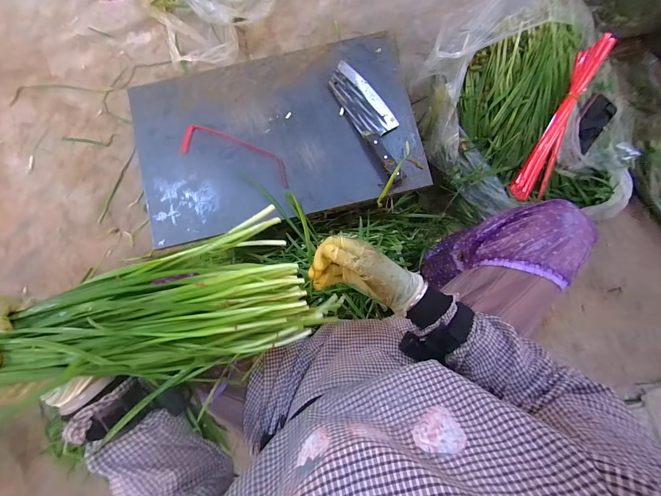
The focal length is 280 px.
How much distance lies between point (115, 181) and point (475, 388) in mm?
1092

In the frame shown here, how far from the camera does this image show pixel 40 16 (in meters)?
0.97

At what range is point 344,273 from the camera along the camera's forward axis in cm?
43.8

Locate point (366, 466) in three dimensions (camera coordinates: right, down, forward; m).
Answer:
(0.028, 0.170, 0.222)

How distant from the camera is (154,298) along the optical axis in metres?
0.29

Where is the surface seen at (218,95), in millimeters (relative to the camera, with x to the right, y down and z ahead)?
(-243, -332, 618)

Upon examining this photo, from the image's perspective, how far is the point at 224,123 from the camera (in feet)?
2.02

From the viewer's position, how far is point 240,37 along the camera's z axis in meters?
0.99

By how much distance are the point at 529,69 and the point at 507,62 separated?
0.156 feet

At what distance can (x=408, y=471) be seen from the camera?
0.687ft

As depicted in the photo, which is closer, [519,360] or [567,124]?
[519,360]

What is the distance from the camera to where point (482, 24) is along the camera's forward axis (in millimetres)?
622

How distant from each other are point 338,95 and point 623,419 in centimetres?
66.2

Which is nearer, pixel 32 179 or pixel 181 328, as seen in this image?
pixel 181 328

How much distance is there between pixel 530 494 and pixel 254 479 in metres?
0.23

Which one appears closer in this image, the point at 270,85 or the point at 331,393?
the point at 331,393

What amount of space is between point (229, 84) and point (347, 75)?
0.26 meters

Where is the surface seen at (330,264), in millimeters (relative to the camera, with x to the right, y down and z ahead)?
(0, 26, 434)

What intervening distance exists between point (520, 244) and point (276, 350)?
425 millimetres

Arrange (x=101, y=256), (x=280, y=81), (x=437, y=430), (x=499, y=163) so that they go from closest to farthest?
(x=437, y=430) < (x=280, y=81) < (x=499, y=163) < (x=101, y=256)

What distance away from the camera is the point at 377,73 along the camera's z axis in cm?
62.9

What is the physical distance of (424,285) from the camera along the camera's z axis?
1.297 ft

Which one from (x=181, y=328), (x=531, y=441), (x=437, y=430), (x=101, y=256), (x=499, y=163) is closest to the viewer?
(x=531, y=441)
